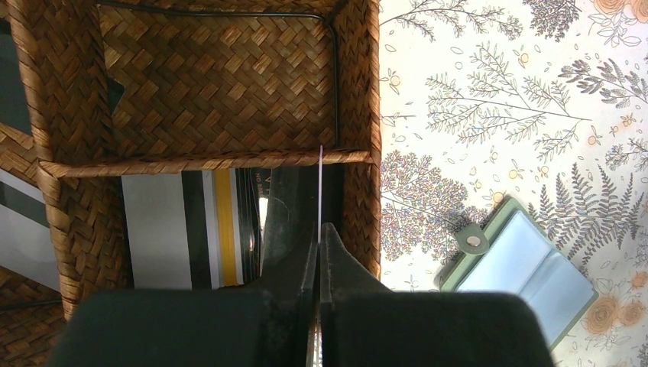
1. Camera-to-spot at x=481, y=119 range in cm? Round it. Format: JSON
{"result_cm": 27}
2. Of the spot at x=204, y=180 and the spot at x=525, y=101, which is a longer way from the camera? Format: JSON
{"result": "spot at x=525, y=101"}
3. From the camera, how far is the spot at x=372, y=115 in cm? Round it. Format: JSON
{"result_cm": 17}
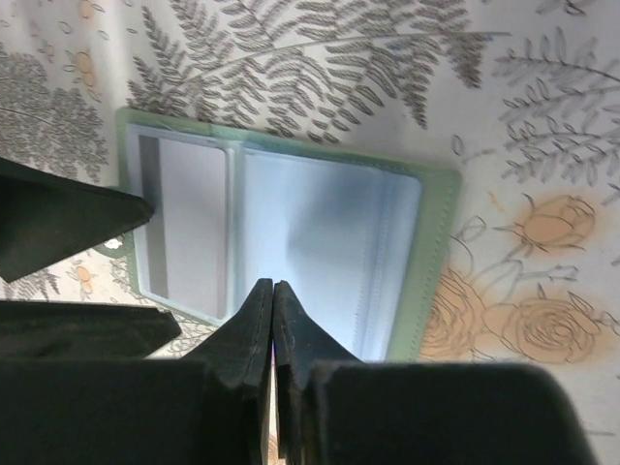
4. Camera-to-spot at x=475, y=165 range in cm? Round it. Format: JSON
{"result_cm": 14}
5. Of the spot at x=400, y=257 and the spot at x=52, y=23, which is a longer way from the camera? Format: JSON
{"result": "spot at x=52, y=23"}
6. From the camera, how far is the spot at x=426, y=365 in cm? Round it. Format: JSON
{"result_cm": 3}
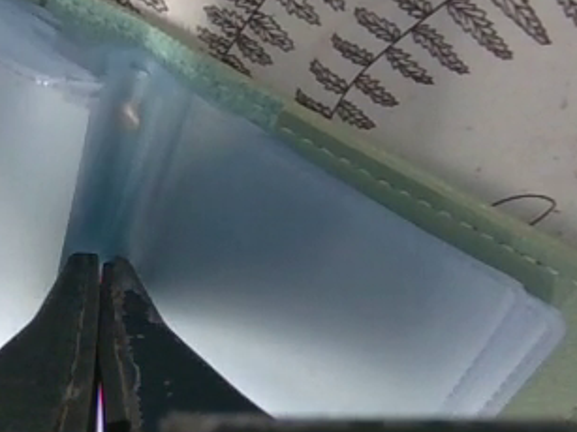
7. Camera-to-spot at x=427, y=47 range in cm? Round it. Format: JSON
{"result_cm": 11}
8. Of the spot at x=536, y=151 and the spot at x=31, y=301, which is a longer way from the camera? Format: JSON
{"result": "spot at x=31, y=301"}
9. From the camera, how far is the spot at x=348, y=243 in cm? Round it. Format: JSON
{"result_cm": 13}
